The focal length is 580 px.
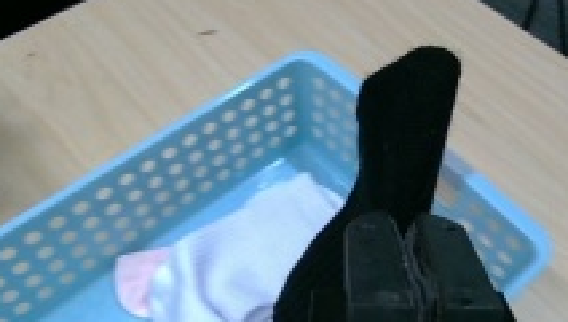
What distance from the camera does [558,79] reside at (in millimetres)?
482

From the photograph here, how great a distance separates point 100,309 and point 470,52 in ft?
1.192

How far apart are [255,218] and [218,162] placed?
0.049 metres

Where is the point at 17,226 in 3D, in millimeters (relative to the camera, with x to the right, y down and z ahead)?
(-141, 36, 327)

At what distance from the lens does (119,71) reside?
0.521 m

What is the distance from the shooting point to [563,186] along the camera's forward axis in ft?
1.357

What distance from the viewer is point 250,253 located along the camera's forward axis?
0.362m

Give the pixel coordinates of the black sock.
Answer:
(400, 143)

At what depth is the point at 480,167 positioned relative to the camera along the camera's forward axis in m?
0.430

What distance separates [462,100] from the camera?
0.474 meters

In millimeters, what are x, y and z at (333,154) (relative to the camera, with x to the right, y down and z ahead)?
(37, -4, 427)

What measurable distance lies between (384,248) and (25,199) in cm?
40.5

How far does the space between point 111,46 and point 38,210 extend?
24.5cm

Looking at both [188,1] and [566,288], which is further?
[188,1]

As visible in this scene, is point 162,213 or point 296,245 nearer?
point 296,245

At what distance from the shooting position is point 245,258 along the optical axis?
1.178ft

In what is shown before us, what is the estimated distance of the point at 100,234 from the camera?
0.370 meters

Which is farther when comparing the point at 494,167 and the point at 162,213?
the point at 494,167
